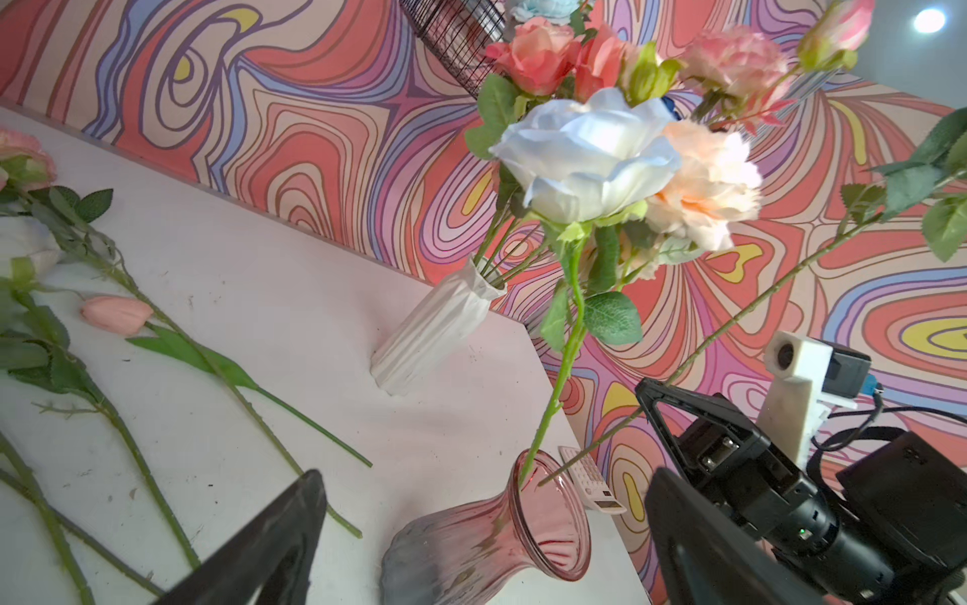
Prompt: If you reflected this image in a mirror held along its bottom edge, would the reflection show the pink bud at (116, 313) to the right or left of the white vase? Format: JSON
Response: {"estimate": "left"}

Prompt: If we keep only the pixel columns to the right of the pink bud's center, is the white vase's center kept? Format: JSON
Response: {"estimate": "yes"}

